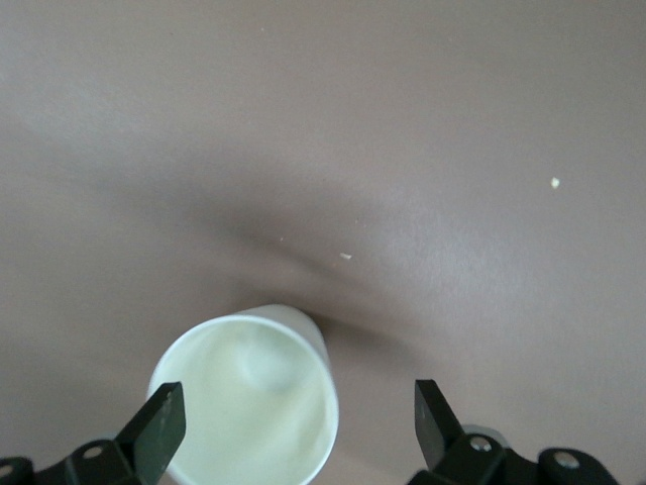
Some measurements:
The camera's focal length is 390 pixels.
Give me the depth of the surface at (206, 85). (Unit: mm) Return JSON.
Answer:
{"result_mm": 234}
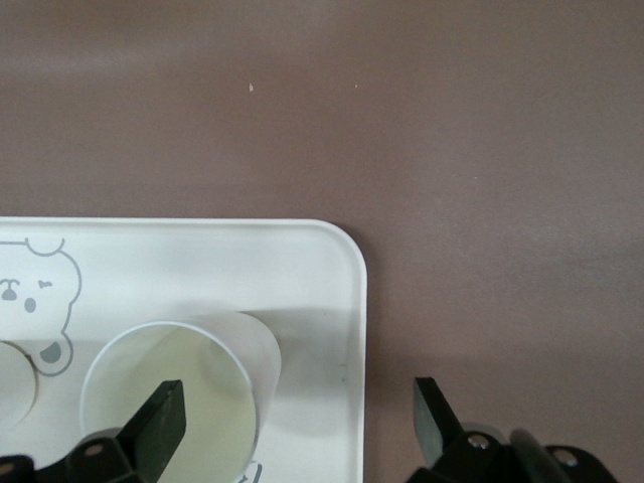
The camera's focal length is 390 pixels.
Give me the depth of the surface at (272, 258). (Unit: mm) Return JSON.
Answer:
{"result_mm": 234}
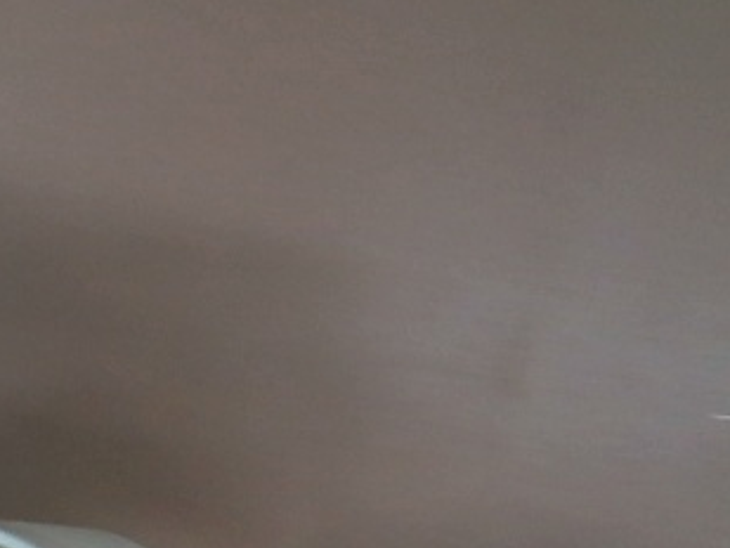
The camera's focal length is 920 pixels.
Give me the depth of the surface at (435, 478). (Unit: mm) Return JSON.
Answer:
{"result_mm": 320}
